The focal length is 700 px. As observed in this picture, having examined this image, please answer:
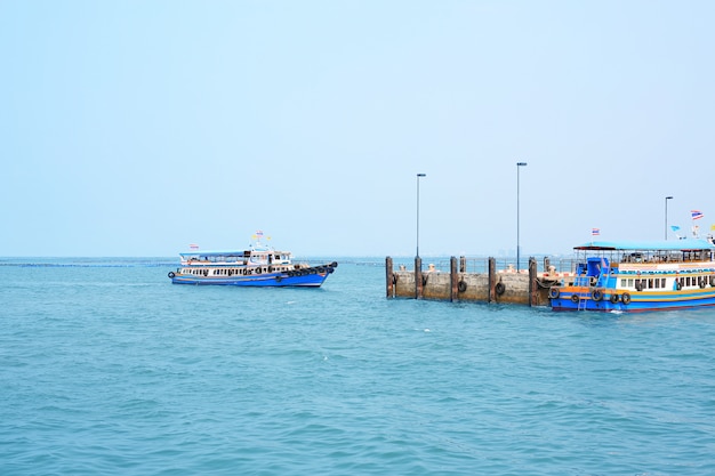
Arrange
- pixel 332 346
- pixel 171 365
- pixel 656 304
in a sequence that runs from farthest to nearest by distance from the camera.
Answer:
pixel 656 304 → pixel 332 346 → pixel 171 365

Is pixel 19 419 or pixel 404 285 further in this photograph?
pixel 404 285

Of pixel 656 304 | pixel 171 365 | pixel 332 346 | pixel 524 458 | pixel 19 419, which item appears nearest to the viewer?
pixel 524 458

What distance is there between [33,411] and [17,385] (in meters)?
5.44

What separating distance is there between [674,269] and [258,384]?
39688mm

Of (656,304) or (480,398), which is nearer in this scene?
(480,398)

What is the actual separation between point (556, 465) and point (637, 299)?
38696mm

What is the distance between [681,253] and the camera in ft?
205

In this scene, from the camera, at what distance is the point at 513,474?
17.2 meters

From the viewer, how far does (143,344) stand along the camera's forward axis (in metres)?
41.3

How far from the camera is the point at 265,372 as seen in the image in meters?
30.8

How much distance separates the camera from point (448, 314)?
56.3 m

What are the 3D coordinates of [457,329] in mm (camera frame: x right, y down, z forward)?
(6644, 6075, 46438)

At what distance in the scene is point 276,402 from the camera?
24812 mm

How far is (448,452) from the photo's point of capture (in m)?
18.9

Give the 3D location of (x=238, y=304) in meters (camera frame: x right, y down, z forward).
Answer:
(-12.47, 6.92, 73.00)

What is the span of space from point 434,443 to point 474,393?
6695 millimetres

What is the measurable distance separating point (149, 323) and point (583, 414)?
3922cm

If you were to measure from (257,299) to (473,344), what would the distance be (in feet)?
142

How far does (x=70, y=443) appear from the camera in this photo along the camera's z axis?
19922mm

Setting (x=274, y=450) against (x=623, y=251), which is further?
(x=623, y=251)

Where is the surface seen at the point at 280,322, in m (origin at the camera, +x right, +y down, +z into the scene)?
(-5.87, 6.44, 53.19)

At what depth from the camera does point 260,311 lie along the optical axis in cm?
6406
